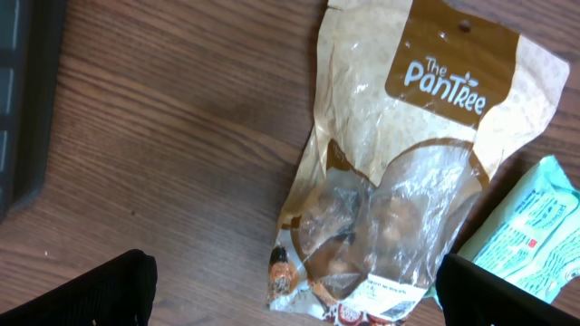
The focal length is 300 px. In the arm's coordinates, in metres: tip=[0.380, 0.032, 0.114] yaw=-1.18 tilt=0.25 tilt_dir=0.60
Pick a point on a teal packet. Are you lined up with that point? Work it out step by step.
Teal packet: pixel (522, 245)
Spot straight below the gripper: (298, 176)
Error right in the image: about 0.144 m
Error up in the image: about -0.036 m
Image right, in the arm's axes = (cos(yaw), sin(yaw)) = (cos(-1.18), sin(-1.18)) = (0.381, -0.925)
Image up, in the arm's axes = (-sin(yaw), cos(yaw)) = (0.925, 0.381)
Move = error right * image right + error up * image up = 0.144 * (0.381, -0.925) + (-0.036) * (0.925, 0.381) = (0.022, -0.147) m
New position = tip + move = (0.380, 0.032) + (0.022, -0.147) = (0.402, -0.115) m
Length of the move = sqrt(0.022^2 + (-0.147)^2) = 0.149 m
Lined up (within 0.02 m)? 0.149 >= 0.02, so no
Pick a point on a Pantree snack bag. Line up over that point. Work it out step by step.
Pantree snack bag: pixel (439, 86)
Spot straight below the gripper: (298, 176)
Error right in the image: about 0.076 m
Error up in the image: about 0.062 m
Image right, in the arm's axes = (cos(yaw), sin(yaw)) = (cos(-1.18), sin(-1.18)) = (0.381, -0.925)
Image up, in the arm's axes = (-sin(yaw), cos(yaw)) = (0.925, 0.381)
Move = error right * image right + error up * image up = 0.076 * (0.381, -0.925) + 0.062 * (0.925, 0.381) = (0.086, -0.047) m
New position = tip + move = (0.380, 0.032) + (0.086, -0.047) = (0.466, -0.015) m
Length of the move = sqrt(0.086^2 + (-0.047)^2) = 0.098 m
Lined up before the move (within 0.02 m)? 0.098 >= 0.02, so no
